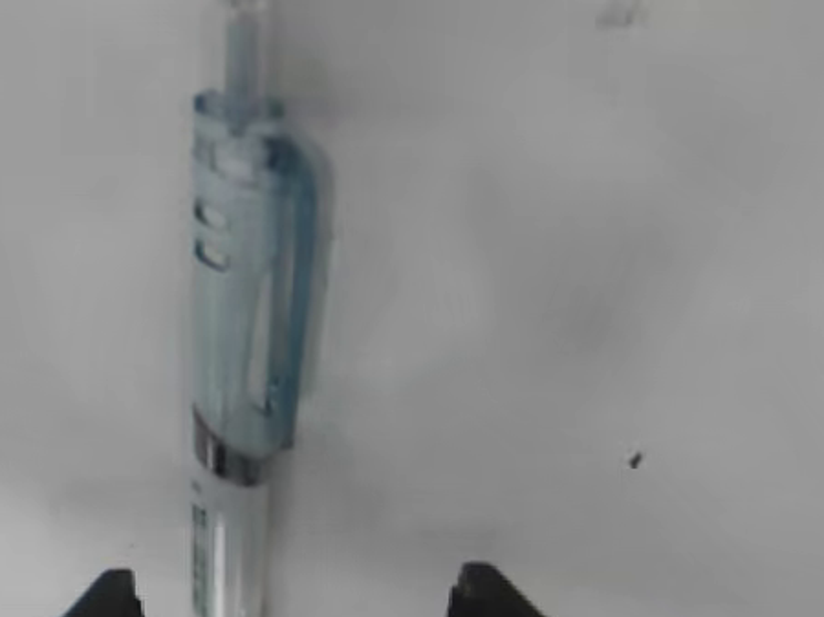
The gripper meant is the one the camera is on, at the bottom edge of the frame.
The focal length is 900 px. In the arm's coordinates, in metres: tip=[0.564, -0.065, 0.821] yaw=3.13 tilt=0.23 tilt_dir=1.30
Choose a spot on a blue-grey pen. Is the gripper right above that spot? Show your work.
Blue-grey pen: pixel (251, 173)
Going straight down, the gripper lands at: (295, 478)
Offset right in the picture: about -0.006 m
Offset up in the picture: about 0.050 m
Picture right, in the arm's axes = (cos(yaw), sin(yaw)) = (cos(3.13), sin(3.13)) = (-1.000, 0.012)
Picture up, in the arm's axes = (-sin(yaw), cos(yaw)) = (-0.012, -1.000)
Move = offset right * picture right + offset up * picture up = -0.006 * (-1.000, 0.012) + 0.050 * (-0.012, -1.000) = (0.005, -0.050) m
New position = tip + move = (0.564, -0.065) + (0.005, -0.050) = (0.569, -0.115) m
Distance to move = sqrt(0.005^2 + (-0.050)^2) = 0.050 m
Lined up (within 0.02 m)? 0.050 >= 0.02, so no
